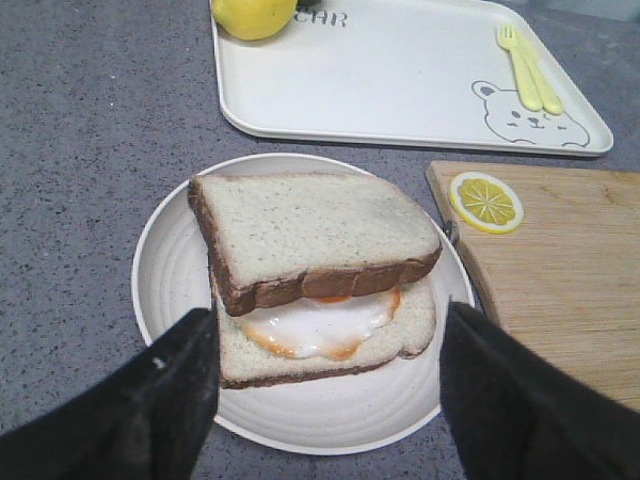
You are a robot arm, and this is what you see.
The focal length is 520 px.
The spot at 267,427 sits 265 millimeters from the camera.
The depth of the spot at 397,468 is 276 millimeters.
In this image, the depth of the spot at 559,179 is roughly 436 millimeters.
Looking through the camera, the spot at 571,354 is about 327 millimeters away.
The vector from the spot at 559,179 to the spot at 38,83 has a length of 414 millimeters.
Of the spot at 115,28 and the spot at 38,83, the one with the larger depth is the spot at 115,28.
The spot at 496,345 is at a depth of 93 millimeters.
